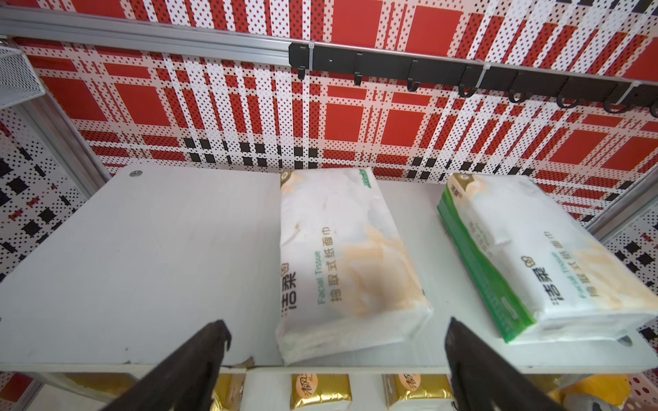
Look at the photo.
- Compared with the jaws, is the white pack located at 355,303 on the left or the right?
= right
- By how much should the gripper move forward to bring its tips level with the white pack located at 355,303, in inches? Digits only.
= 1.1
